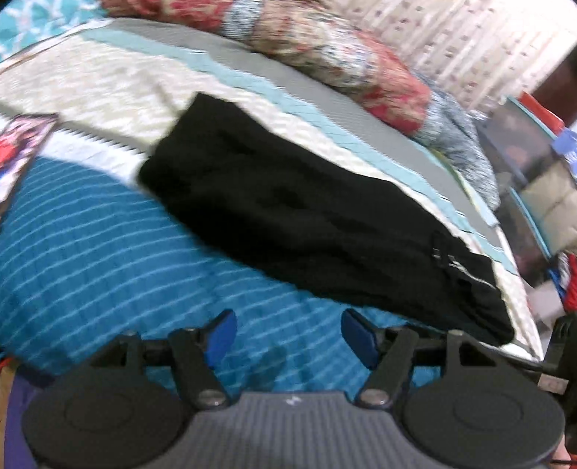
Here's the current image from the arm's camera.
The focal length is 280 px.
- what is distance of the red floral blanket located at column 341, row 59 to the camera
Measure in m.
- About 0.599 meters
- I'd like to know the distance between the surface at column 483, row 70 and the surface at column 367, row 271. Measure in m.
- About 1.571 meters
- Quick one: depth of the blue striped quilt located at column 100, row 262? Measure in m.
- About 0.152 meters
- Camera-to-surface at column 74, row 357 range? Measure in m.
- About 0.109 meters
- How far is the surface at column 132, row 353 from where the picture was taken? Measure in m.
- About 0.073 meters
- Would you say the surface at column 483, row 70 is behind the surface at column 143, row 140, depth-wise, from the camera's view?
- Yes
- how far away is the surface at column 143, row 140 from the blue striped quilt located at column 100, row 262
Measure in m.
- About 0.143 meters
